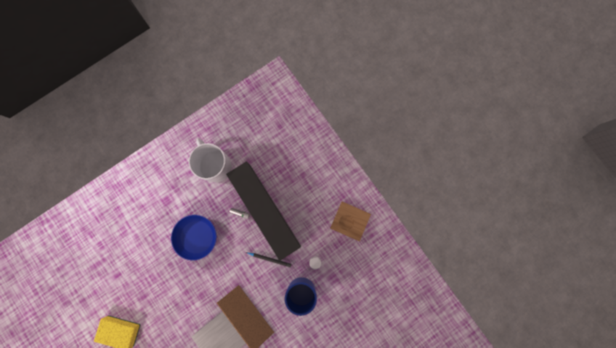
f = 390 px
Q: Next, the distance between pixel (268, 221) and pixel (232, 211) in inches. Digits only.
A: 4.8
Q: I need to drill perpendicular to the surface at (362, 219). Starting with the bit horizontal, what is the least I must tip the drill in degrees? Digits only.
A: 90
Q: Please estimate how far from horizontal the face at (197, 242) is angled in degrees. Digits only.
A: 0
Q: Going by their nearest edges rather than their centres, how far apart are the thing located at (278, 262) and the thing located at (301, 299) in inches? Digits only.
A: 1.2
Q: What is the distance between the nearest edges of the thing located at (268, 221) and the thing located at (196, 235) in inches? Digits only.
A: 3.9
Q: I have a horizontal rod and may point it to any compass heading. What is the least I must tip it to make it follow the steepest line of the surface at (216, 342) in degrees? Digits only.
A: 0
